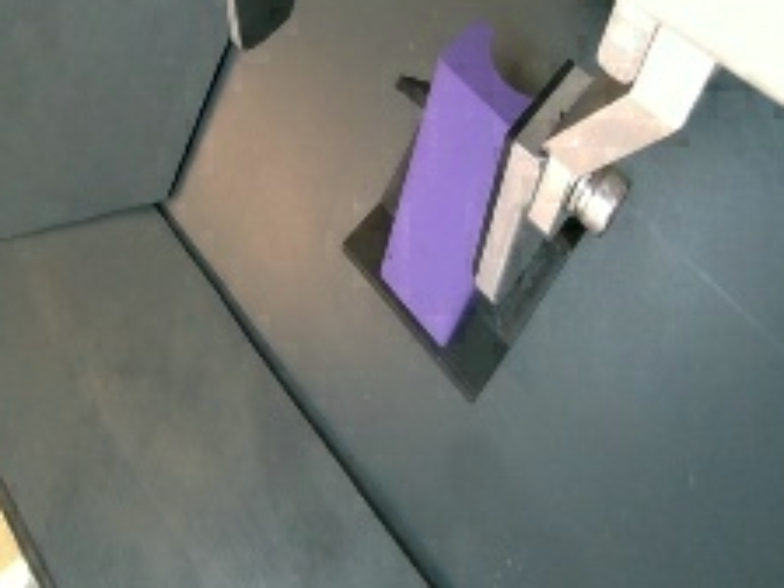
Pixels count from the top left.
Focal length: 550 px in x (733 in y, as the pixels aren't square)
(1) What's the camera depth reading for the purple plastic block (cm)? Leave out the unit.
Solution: 25.4
